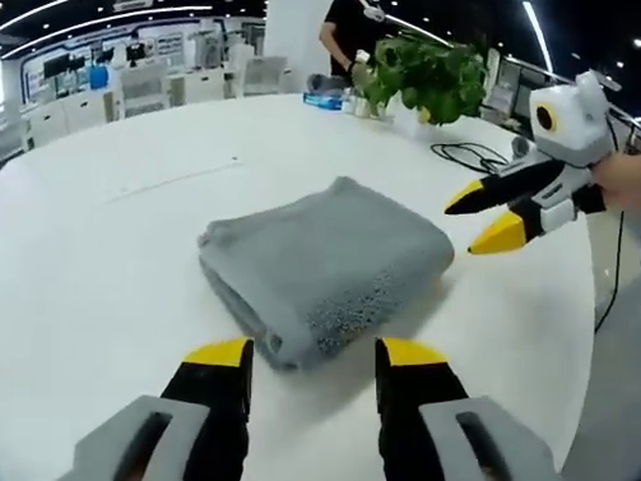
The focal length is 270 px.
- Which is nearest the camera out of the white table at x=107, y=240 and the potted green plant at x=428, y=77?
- The white table
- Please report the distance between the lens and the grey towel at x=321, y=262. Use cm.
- 19.6 centimeters
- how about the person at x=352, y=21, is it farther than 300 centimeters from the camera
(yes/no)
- No
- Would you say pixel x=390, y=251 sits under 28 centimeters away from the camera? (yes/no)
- Yes
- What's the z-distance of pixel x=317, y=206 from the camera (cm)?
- 26.6 centimeters
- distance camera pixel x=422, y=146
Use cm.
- 62.4 centimeters
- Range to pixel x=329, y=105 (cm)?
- 83.1 centimeters
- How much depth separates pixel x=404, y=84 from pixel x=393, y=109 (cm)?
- 14.1 centimeters
